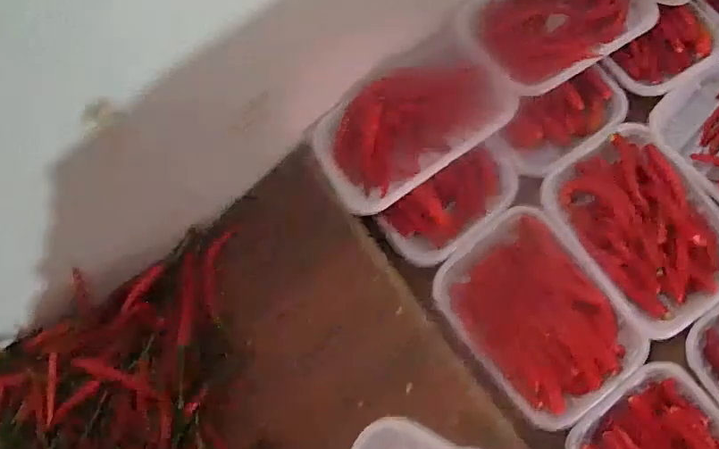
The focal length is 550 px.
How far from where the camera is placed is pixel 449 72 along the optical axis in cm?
36.1

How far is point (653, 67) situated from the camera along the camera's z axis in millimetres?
334

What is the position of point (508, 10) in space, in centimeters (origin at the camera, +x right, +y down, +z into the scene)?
(9.6, -15.3, 35.6)

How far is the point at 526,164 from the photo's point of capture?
0.353 metres

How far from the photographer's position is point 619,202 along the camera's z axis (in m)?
0.322

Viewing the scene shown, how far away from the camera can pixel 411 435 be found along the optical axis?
0.245 meters

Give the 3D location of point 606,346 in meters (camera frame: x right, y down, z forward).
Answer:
(0.150, 0.075, 0.306)

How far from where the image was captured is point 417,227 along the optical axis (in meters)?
0.372

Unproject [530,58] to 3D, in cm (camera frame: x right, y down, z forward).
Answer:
(10.9, -11.4, 34.8)

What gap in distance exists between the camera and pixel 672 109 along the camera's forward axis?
0.326 meters

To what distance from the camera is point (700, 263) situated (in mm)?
295

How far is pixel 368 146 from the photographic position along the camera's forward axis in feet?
1.232
